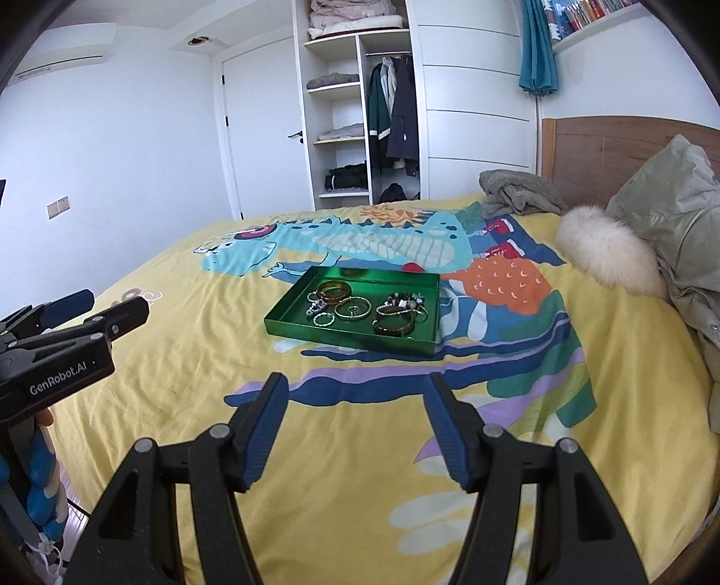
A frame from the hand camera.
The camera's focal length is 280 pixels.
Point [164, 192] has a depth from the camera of 1.7m.
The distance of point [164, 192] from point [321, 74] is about 1.5m.
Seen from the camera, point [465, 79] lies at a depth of 1.1m.
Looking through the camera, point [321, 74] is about 1.5m away.
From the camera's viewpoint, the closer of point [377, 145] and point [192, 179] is point [377, 145].
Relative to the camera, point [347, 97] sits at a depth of 1.7m.
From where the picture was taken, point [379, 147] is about 1.5m away.
